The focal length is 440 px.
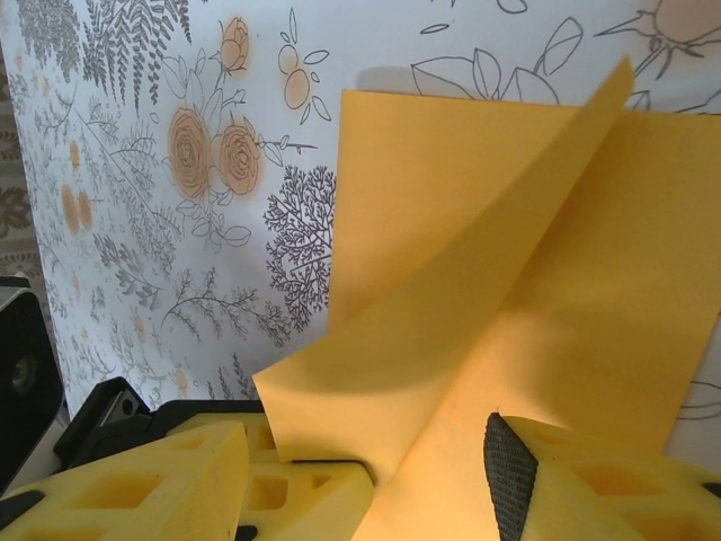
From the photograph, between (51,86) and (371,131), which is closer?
(371,131)

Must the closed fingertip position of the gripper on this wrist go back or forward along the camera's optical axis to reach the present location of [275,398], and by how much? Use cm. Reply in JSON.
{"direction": "forward", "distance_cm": 2.3}

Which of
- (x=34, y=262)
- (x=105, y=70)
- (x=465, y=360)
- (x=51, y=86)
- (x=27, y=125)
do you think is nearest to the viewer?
(x=465, y=360)

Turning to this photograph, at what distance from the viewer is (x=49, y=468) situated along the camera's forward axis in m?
0.14

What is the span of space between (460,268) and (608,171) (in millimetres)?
34

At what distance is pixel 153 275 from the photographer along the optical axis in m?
0.25

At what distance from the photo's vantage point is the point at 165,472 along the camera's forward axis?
6.8cm

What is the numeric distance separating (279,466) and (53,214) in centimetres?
37.4

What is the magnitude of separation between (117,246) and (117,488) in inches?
9.88

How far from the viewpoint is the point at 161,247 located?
235mm

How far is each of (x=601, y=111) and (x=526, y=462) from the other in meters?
0.06

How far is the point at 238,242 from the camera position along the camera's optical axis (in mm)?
180

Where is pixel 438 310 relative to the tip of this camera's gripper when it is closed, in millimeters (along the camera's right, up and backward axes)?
(16, 27, -6)

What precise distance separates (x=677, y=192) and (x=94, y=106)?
0.30m

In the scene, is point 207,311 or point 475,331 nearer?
point 475,331

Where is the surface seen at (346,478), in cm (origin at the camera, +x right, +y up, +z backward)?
(-0.5, -6.0, -12.6)

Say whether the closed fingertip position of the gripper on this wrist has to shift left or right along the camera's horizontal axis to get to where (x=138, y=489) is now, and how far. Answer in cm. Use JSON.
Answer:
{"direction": "left", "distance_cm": 3.8}

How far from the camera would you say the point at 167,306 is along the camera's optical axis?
0.805 ft

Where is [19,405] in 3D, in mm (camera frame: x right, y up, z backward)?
(-91, -36, -115)

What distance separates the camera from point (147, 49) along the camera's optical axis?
0.670ft

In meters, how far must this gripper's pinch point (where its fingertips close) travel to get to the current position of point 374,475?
0.05

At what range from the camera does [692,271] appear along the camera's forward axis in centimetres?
7.7

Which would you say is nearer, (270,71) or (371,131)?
(371,131)

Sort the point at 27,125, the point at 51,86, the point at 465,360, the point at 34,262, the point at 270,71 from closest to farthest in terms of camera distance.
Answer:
the point at 465,360
the point at 270,71
the point at 51,86
the point at 27,125
the point at 34,262

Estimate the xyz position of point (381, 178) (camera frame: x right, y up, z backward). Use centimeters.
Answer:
(0.5, 2.5, -12.0)

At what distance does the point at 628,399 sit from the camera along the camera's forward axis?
88 mm

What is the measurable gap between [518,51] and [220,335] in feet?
0.56
